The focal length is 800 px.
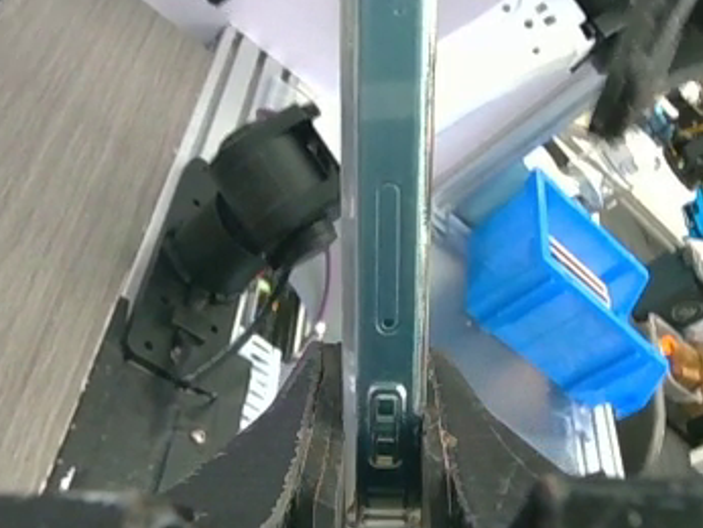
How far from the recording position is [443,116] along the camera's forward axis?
0.50 meters

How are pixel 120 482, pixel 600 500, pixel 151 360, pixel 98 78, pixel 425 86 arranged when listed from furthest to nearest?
pixel 98 78 → pixel 151 360 → pixel 120 482 → pixel 425 86 → pixel 600 500

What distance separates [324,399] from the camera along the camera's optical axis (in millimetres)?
110

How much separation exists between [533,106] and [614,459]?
0.41 m

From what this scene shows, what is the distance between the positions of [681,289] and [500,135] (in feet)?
9.60

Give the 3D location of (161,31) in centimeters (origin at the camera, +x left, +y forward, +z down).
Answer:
(16.6, 70.9, -20.5)

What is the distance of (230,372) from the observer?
0.55 m

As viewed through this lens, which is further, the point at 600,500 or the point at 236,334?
the point at 236,334

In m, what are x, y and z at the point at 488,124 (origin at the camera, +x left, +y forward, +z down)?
(-0.140, 0.803, -0.141)

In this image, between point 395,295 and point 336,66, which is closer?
point 395,295

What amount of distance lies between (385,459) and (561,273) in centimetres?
67.4

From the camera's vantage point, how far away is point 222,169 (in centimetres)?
48.8

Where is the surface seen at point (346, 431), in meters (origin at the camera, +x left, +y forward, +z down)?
(0.001, 0.109, 0.023)

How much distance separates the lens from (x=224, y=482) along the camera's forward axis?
0.08m

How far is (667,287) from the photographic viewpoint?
3455 mm

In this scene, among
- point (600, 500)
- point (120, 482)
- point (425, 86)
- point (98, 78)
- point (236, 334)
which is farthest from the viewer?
point (98, 78)

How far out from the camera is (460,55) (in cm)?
50.1

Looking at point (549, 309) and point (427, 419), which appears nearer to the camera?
point (427, 419)

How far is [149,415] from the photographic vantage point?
48.9cm

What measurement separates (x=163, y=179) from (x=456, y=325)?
332mm

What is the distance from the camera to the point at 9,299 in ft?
1.53

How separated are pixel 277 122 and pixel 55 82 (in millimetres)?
202
